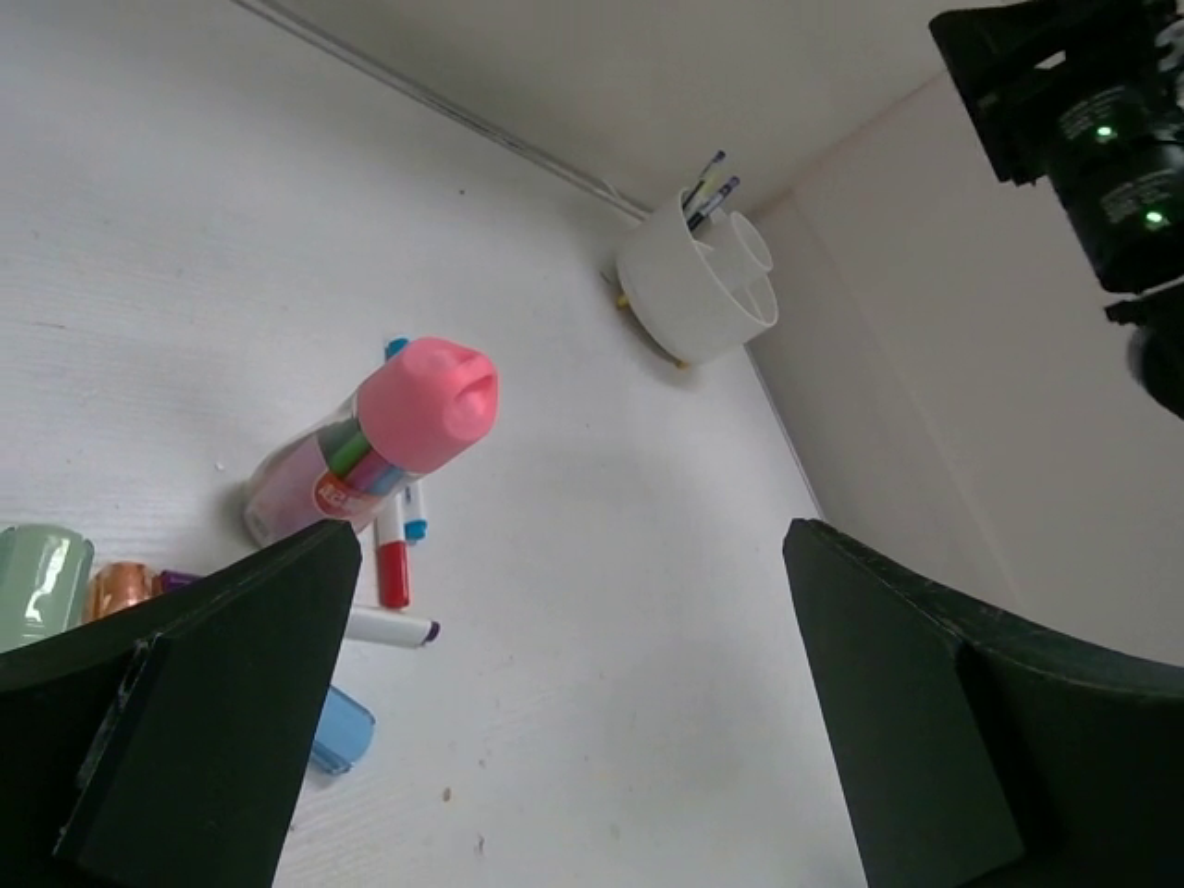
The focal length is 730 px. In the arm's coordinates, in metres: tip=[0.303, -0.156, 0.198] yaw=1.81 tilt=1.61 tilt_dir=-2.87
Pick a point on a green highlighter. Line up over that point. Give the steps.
Green highlighter: at (37, 578)
Spot straight below the gripper: (197, 759)
Error right in the picture: about -0.070 m
Error up in the picture: about 0.035 m
Picture right, in the arm's axes = (cos(yaw), sin(yaw)) = (cos(1.81), sin(1.81)) = (-0.237, 0.972)
Picture up, in the arm's axes = (-sin(yaw), cos(yaw)) = (-0.972, -0.237)
Move = error right * picture right + error up * picture up = -0.070 * (-0.237, 0.972) + 0.035 * (-0.972, -0.237) = (-0.017, -0.076) m
Goal = tip + move = (0.303, -0.156) + (-0.017, -0.076) = (0.286, -0.232) m
Length of the move = sqrt((-0.017)^2 + (-0.076)^2) = 0.078 m
Lined up before moving (within 0.02 m)? 0.078 >= 0.02, so no
